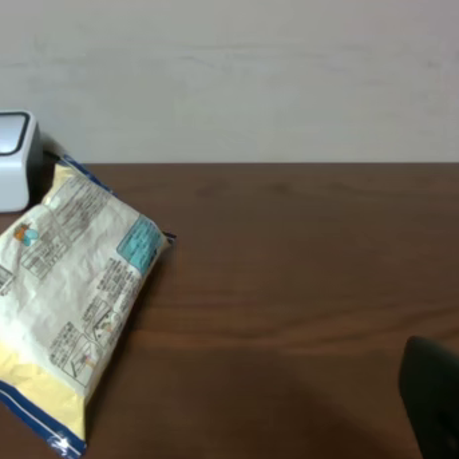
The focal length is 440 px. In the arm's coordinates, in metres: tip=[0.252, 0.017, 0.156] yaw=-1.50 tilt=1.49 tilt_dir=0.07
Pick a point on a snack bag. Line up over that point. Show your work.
Snack bag: at (20, 316)
Going straight down, the gripper lands: below the image
Error right in the image ≈ -0.089 m
Error up in the image ≈ 0.133 m
Image right, in the arm's axes = (cos(yaw), sin(yaw)) = (cos(-1.50), sin(-1.50)) = (0.071, -0.997)
Image up, in the arm's axes = (-sin(yaw), cos(yaw)) = (0.997, 0.071)
Move = error right · image right + error up · image up = -0.089 · (0.071, -0.997) + 0.133 · (0.997, 0.071) = (0.126, 0.098) m
New position = tip + move = (0.252, 0.017) + (0.126, 0.098) = (0.378, 0.115) m
Length of the move = √(0.126² + 0.098²) = 0.160 m
Lined up already (within 0.02 m)? 0.160 ≥ 0.02, so no
